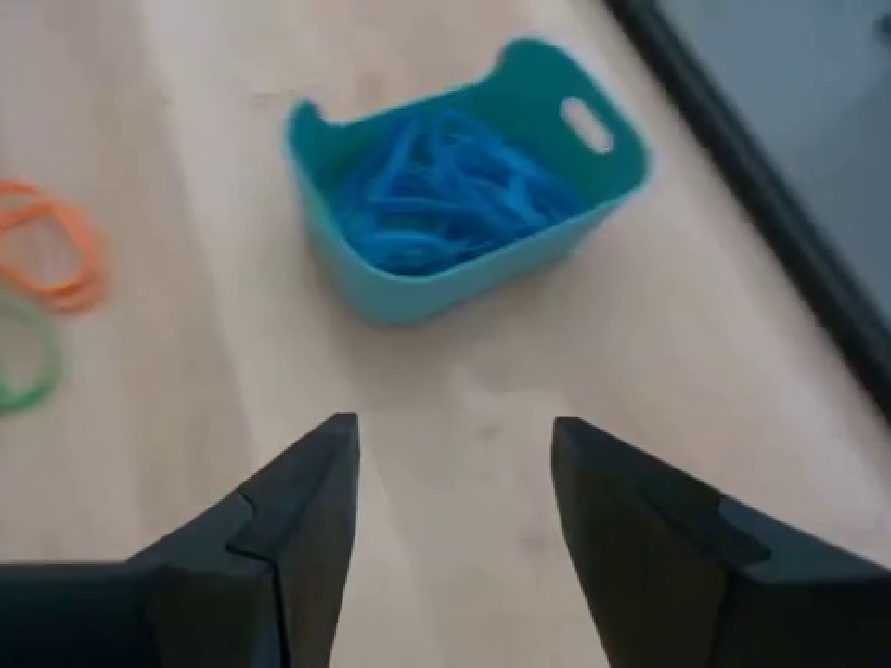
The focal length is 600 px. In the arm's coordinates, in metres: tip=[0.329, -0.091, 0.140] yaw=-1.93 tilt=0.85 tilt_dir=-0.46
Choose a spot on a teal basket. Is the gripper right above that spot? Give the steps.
Teal basket: at (537, 80)
Spot straight below the gripper: (384, 556)
Gap right in the picture: about 0.068 m
Gap up in the picture: about 0.222 m
Picture right, in the arm's axes = (cos(yaw), sin(yaw)) = (cos(-1.93), sin(-1.93)) = (-0.352, -0.936)
Picture up, in the arm's axes = (-sin(yaw), cos(yaw)) = (0.936, -0.352)
Move = gap right * picture right + gap up * picture up = 0.068 * (-0.352, -0.936) + 0.222 * (0.936, -0.352) = (0.184, -0.142) m
New position = tip + move = (0.329, -0.091) + (0.184, -0.142) = (0.513, -0.233) m
Length of the move = sqrt(0.184^2 + (-0.142)^2) = 0.232 m
Lined up (within 0.02 m)? 0.232 >= 0.02, so no
